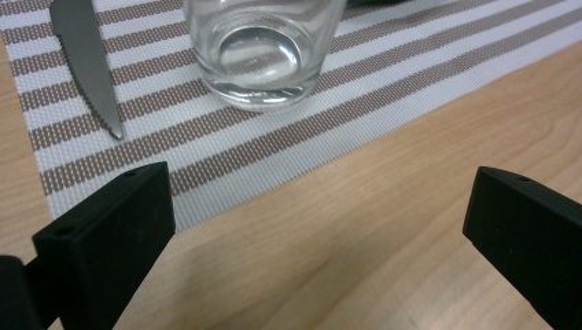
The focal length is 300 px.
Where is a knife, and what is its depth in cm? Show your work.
Position in the image: (85, 62)
Opposite edges: (72, 74), (107, 64)
Apparent span = √((107 − 72)² + (74 − 64)²) = 36 px
Physical span ≈ 1.7 cm
Depth = focal length × physical span ÷ apparent span = 300 × 1.7 ÷ 36 = 14.2 cm
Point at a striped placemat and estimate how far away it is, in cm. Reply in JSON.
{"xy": [383, 83], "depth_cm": 17.1}
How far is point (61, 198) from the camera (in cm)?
11.9
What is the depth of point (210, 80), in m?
0.155
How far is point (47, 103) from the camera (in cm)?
13.8
